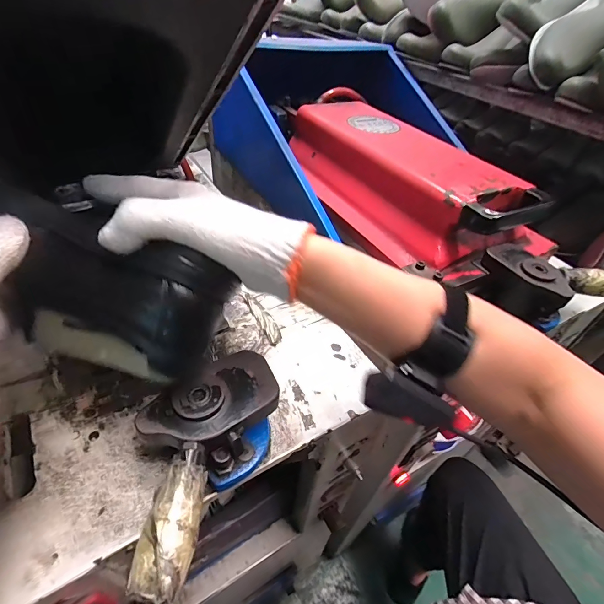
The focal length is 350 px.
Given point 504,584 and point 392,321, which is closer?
point 392,321

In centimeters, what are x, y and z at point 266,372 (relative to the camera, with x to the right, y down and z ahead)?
(-3.1, 6.3, 31.5)

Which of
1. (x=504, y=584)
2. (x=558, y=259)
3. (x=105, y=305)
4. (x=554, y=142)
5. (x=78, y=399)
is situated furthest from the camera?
(x=554, y=142)

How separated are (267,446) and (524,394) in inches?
8.50

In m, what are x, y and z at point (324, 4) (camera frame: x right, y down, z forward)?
(0.065, -0.876, 1.046)

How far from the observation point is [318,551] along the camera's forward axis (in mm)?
917

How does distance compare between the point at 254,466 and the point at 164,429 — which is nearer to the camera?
the point at 164,429

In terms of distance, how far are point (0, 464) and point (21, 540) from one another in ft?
0.24

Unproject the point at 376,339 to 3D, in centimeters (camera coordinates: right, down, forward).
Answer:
(5.7, 2.9, 27.1)

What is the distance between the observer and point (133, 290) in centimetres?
24.4

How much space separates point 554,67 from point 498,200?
0.26 m

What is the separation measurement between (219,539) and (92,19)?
0.87 meters

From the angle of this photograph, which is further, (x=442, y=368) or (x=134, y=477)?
(x=134, y=477)

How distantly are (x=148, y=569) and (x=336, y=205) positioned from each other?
537 mm

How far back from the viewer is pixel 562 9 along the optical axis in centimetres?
67.3

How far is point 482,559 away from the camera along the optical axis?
53.2 cm

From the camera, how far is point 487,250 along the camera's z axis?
0.50 meters

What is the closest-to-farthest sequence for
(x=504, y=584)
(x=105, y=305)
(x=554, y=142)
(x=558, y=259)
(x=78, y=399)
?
(x=105, y=305)
(x=78, y=399)
(x=504, y=584)
(x=558, y=259)
(x=554, y=142)

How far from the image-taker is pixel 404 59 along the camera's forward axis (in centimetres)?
81.6

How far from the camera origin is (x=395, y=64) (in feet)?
2.65

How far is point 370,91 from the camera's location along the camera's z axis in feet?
3.26

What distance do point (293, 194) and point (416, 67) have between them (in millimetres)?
496

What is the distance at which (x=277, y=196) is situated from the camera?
642mm
